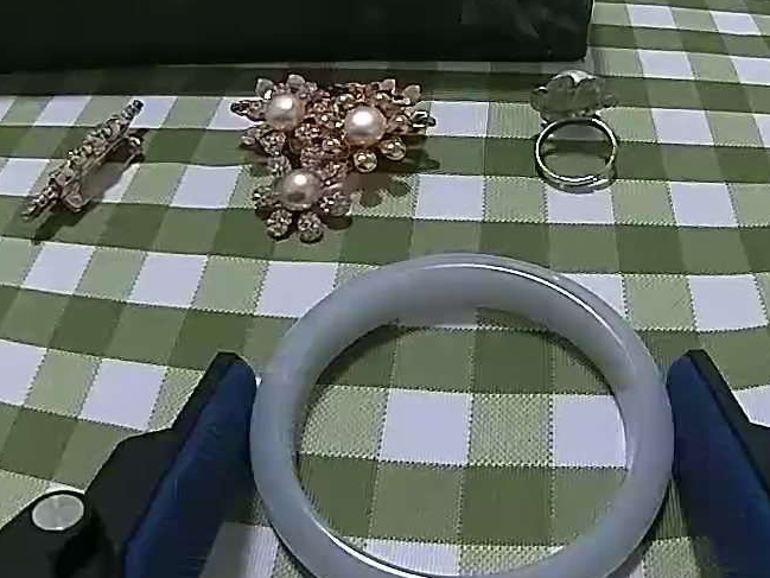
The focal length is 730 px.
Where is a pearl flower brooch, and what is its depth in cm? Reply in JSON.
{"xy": [333, 140], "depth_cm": 16.3}
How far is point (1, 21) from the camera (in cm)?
19.2
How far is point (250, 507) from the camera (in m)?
0.109
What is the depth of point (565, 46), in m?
0.202
